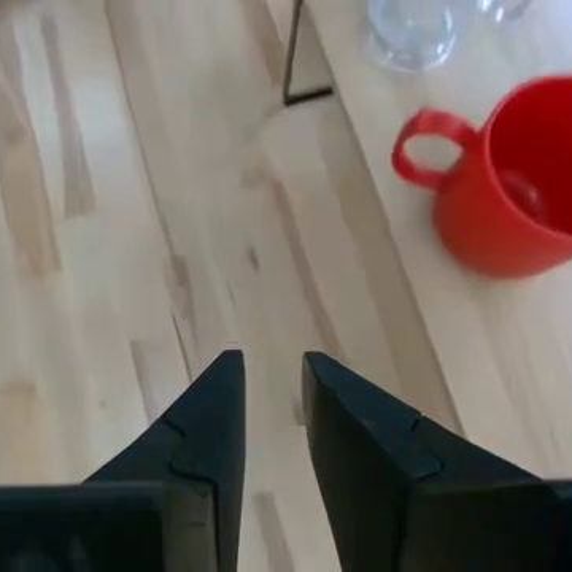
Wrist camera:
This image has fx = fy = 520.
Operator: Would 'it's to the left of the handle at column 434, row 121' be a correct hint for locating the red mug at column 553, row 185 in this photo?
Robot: no
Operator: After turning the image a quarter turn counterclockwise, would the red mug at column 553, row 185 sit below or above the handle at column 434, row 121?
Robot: above
